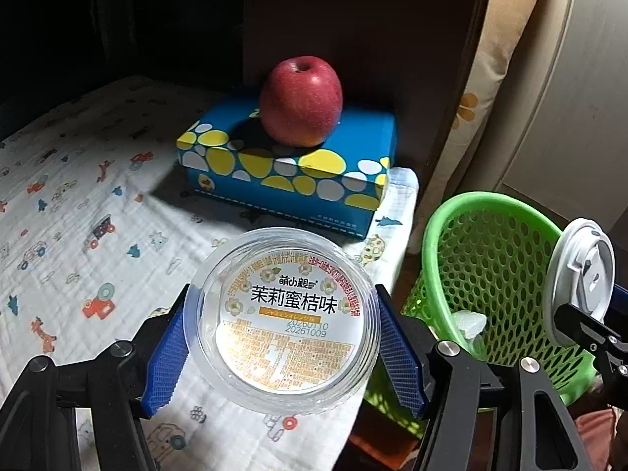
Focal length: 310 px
(1) How wide is the red apple, for grasping purposes (centimetres)? Roughly is fine. Tell me briefly.
Solution: Probably around 8 cm.
(2) How far back from the lens is the patterned cloth (centimetres)? Roughly is fine. Answer in a sentence.
Solution: Its depth is about 32 cm.
(3) How far into the scene is the blue spotted tissue box, counting from the camera (centimetres)? Roughly is fine. Tell me briefly.
Solution: Close to 28 cm.
(4) What's the distance from my viewpoint to the red apple (centimetres)? Roughly is fine. Answer in a sentence.
Solution: I'd say 25 cm.
